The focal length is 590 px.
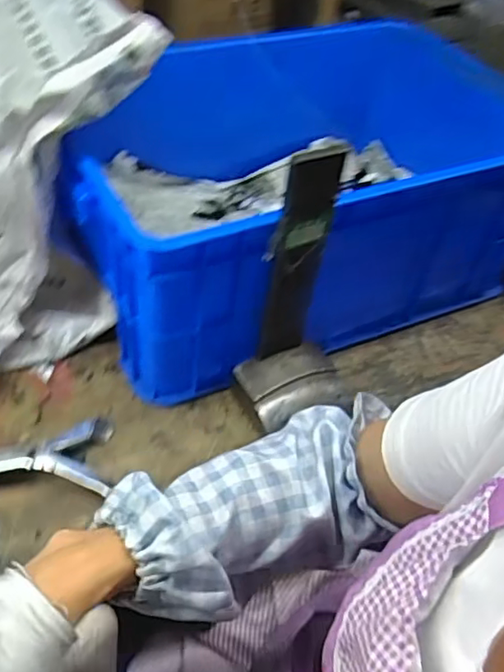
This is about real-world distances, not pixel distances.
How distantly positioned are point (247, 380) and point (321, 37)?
0.493m

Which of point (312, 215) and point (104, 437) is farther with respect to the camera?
point (104, 437)

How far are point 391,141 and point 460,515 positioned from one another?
76.1 centimetres

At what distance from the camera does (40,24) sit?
58.7 cm

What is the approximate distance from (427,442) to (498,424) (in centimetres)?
5.1

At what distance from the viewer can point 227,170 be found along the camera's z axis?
34.23 inches

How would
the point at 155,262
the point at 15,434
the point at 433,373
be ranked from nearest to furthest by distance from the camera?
the point at 155,262
the point at 15,434
the point at 433,373

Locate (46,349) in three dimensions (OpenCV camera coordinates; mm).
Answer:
(-221, 17, 623)

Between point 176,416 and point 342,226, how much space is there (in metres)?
0.242

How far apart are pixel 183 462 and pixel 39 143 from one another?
30.8 centimetres

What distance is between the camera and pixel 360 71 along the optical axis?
0.875 meters

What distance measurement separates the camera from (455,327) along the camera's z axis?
75.0cm

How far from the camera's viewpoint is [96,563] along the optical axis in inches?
12.56

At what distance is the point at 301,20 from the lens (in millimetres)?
1321

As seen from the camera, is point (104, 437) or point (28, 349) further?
point (28, 349)

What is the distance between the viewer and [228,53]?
2.518ft

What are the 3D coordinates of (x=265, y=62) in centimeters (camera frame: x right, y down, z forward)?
(1.4, -34.1, 80.4)

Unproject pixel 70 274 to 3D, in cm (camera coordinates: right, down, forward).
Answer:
(-21.2, -6.7, 68.6)

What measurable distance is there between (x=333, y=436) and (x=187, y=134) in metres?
0.537

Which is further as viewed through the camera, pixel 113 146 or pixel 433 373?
pixel 113 146

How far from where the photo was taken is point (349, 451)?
0.406 meters

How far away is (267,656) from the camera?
1.806ft

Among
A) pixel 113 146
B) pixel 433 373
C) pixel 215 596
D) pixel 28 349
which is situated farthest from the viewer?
pixel 113 146
